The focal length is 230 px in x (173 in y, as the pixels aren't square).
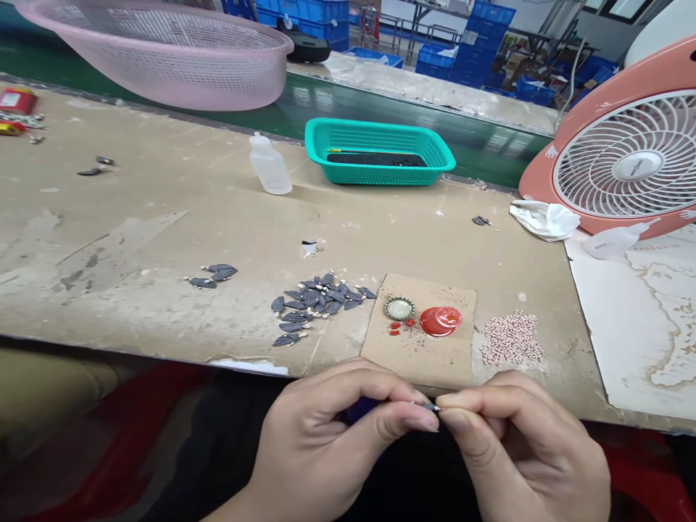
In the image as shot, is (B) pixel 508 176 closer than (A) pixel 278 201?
No

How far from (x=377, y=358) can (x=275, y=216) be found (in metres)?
0.251

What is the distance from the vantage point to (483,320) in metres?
0.226

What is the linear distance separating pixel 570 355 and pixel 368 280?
24.5 centimetres

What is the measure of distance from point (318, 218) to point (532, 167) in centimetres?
35.3

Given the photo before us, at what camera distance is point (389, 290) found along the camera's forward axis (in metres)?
0.248

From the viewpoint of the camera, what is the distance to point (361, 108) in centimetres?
56.6

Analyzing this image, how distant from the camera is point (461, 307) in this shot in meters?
0.234

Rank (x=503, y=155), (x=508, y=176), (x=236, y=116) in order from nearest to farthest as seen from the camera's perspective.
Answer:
1. (x=508, y=176)
2. (x=503, y=155)
3. (x=236, y=116)

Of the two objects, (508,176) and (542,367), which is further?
(508,176)

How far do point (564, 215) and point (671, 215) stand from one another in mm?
121

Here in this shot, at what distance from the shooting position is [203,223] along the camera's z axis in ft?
1.041

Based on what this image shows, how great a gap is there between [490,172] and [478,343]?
16.64 inches

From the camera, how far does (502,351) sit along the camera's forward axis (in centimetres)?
20.3

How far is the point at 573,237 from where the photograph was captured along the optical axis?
29.6 cm

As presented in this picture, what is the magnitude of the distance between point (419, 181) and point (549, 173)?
0.204 metres

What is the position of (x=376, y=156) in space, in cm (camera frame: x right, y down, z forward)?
(4.9, -23.3, 38.7)

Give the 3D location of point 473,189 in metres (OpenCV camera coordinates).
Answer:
(0.221, -0.171, 0.369)

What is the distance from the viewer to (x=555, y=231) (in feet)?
0.922

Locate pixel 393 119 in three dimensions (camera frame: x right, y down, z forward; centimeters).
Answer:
(10.9, -44.5, 53.5)

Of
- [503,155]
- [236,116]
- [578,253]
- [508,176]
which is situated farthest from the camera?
[236,116]

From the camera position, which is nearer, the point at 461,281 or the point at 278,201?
the point at 461,281

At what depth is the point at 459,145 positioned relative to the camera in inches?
18.57
